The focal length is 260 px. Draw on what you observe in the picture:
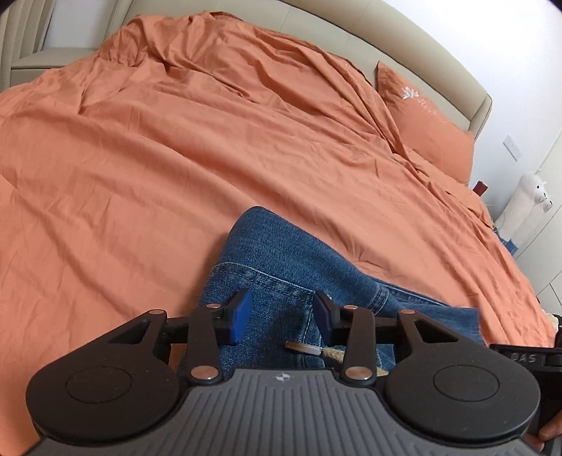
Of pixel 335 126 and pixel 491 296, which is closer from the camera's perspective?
pixel 491 296

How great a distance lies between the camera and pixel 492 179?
1.37m

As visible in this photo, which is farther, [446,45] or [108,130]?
[446,45]

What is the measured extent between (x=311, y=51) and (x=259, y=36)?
6.31 inches

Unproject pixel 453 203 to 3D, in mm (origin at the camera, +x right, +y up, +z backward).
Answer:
(528, 90, -668)

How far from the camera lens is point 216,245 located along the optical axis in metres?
0.22

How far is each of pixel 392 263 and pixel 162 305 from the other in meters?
0.29

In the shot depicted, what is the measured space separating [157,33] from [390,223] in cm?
77.4

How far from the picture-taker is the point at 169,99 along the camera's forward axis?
364 mm

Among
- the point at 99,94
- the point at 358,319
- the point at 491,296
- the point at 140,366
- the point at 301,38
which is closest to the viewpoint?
the point at 140,366

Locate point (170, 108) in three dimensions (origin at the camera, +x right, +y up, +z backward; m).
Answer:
(-0.171, 0.192, -0.341)

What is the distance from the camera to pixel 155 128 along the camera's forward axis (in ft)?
0.95

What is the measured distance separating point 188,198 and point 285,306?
0.492 ft

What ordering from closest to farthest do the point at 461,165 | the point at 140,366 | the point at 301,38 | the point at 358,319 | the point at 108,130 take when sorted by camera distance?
1. the point at 140,366
2. the point at 358,319
3. the point at 108,130
4. the point at 301,38
5. the point at 461,165

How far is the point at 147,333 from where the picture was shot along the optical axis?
75 mm

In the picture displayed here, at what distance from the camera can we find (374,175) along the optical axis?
532mm

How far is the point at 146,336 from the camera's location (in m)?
0.07

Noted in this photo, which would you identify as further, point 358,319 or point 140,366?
point 358,319

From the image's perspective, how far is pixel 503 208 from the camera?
1.32 m

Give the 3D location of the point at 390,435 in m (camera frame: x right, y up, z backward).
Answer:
(0.022, -0.041, -0.038)

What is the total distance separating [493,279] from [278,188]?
0.57 meters

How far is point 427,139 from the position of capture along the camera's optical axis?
86.2 cm

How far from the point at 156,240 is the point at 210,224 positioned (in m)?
0.06
